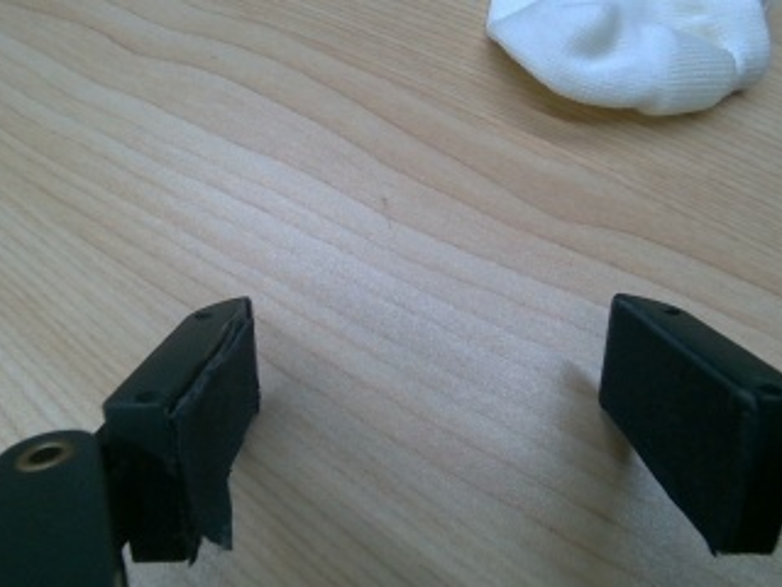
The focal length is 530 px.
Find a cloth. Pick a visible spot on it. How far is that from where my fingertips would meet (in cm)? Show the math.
Where the fingertips would meet: at (429, 324), depth ≈ 11.2 cm
Cloth: at (653, 55), depth ≈ 13.5 cm
Ahead = object depth − fingertip depth = 13.5 − 11.2 = 2.3 cm
Right of the fingertips ≈ 5.9 cm
Down from the fingertips ≈ -6.7 cm
Distance = √(ahead² + right² + down²) = √(2.3² + 5.9² + (-6.7)²) = 9.2 cm
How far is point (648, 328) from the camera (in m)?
0.079
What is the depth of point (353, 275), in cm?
12.2
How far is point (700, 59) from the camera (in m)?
0.136
